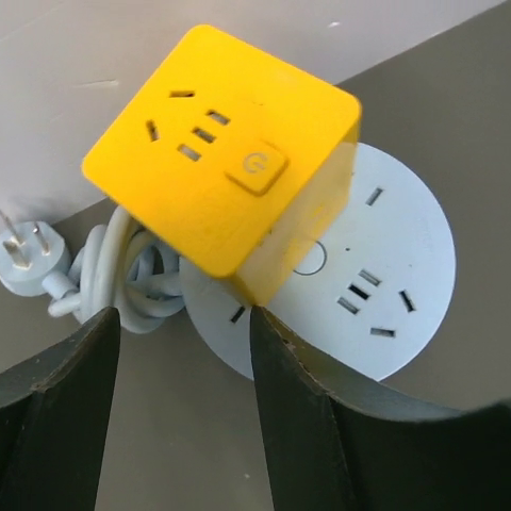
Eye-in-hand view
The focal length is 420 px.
The yellow cube near (221, 149) less wide than 2 in?
A: Yes B: No
B
Depth estimate for the yellow cube near (221, 149), please.
A: 2.1 in B: 4.3 in C: 8.8 in
B
How far would I have to move to get from the round light-blue socket near (376, 287) to the yellow cube near (221, 149) in a straight line?
A: 3.0 in B: 1.6 in
A
